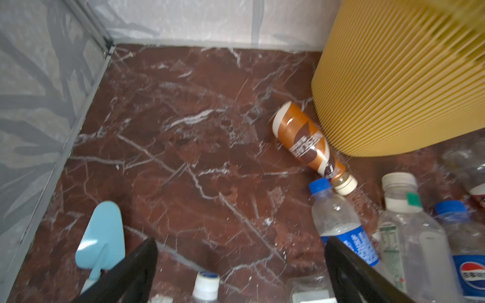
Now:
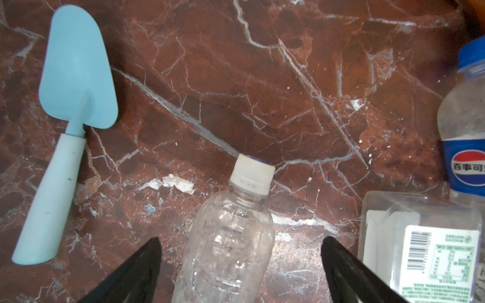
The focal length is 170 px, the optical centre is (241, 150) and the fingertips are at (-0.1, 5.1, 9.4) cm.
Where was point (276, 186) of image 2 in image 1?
[229, 289]
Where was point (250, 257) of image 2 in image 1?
out of view
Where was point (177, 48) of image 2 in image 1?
[162, 207]
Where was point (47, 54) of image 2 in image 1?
[87, 227]
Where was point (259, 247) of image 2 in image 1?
out of view
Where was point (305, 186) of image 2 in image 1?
[248, 284]
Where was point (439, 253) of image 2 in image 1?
out of view
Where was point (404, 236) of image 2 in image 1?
out of view
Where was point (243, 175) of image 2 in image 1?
[199, 289]
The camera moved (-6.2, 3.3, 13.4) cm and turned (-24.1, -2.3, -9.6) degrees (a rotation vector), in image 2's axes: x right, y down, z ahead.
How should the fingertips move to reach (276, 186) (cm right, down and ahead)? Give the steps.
In image 1: (229, 289)
Lens distortion: small
With the camera's turn undone = (229, 289) rotated by (24.1, 2.3, 9.6) degrees = (224, 194)
Shift in x = 224 - 276 = -52 px
Pixels from centre = 224 - 241 = -17 px
Depth = (focal length * move right - pixels from centre * move ahead) / shift = (170 * (-6.2) - (-17) * 13.4) / (-52) = (-1054 - (-227.8)) / (-52) = -826.2 / (-52) = 15.9 cm
Right of the camera: about 3.2 cm
Down from the camera: about 3.1 cm
From the fingertips = (right, down, depth) - fingertips = (3.2, 3.1, 15.9) - (-0.1, 5.1, 9.4) = (3.3, -2.0, 6.5) cm
Would closing now pinch that exact spot? no
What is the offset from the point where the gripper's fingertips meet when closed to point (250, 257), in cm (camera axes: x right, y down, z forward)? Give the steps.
In image 1: out of view, so can't triangulate
Estimated depth: about 11.1 cm
Right of the camera: about 0.6 cm
Down from the camera: about 6.5 cm
From the fingertips = (right, down, depth) - fingertips = (0.6, 6.5, 11.1) - (-0.1, 5.1, 9.4) = (0.7, 1.4, 1.7) cm
Would closing now pinch that exact spot? no
